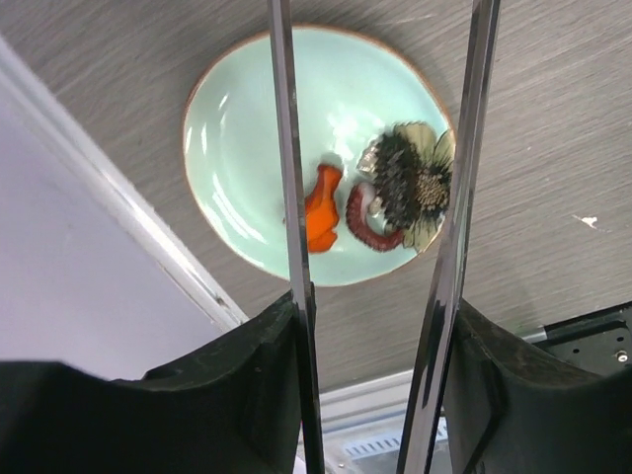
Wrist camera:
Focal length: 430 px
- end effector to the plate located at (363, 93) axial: 6.8 in
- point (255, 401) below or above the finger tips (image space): below
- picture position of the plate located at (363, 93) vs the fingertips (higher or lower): higher
